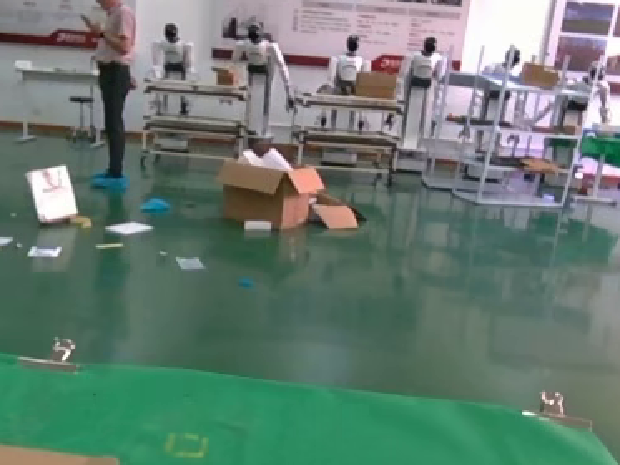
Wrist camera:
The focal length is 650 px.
### What's the extra depth of point (175, 88) beyond point (102, 278)?
2.54 metres more distance.

### What's the extra depth of point (439, 263) beyond point (177, 342)?
1.13 metres more distance.

### What's the extra depth of point (236, 35) beyond point (532, 308)?
2.67 metres more distance.

### Tell me how far into the scene point (554, 165) sits, measured from the camera.
Depth: 5.48 metres.

### What's the distance between point (236, 35) and point (175, 88)?
~0.72 metres

